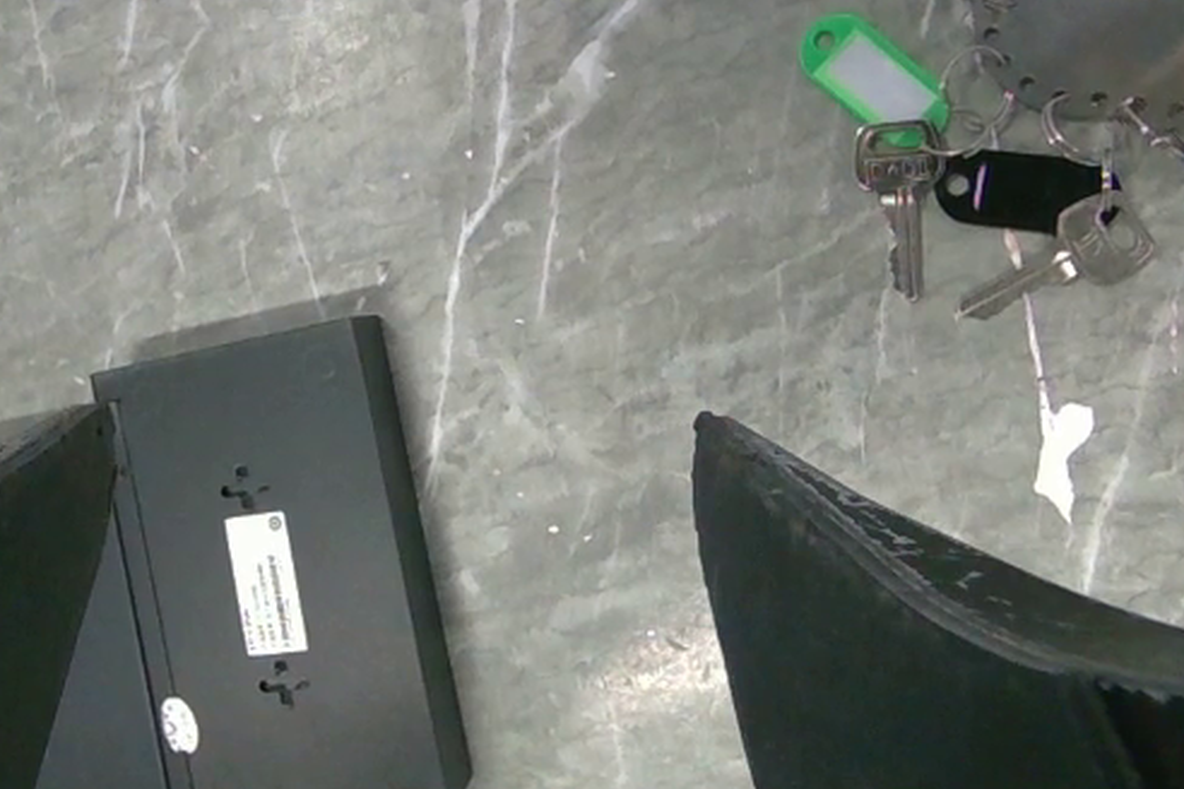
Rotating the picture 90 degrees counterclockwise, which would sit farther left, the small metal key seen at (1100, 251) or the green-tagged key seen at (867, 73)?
the green-tagged key
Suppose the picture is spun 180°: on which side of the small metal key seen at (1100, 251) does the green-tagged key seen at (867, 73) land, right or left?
right
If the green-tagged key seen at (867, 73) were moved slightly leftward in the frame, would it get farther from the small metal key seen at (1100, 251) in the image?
yes
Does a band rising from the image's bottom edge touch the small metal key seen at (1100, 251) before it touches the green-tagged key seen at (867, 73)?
yes
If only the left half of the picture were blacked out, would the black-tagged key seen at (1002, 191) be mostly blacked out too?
no
